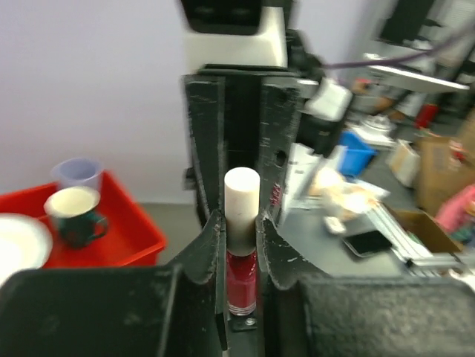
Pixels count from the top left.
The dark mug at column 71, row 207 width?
8.9 cm
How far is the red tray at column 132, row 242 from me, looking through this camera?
64.9 cm
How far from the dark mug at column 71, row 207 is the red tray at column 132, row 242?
15.3 cm
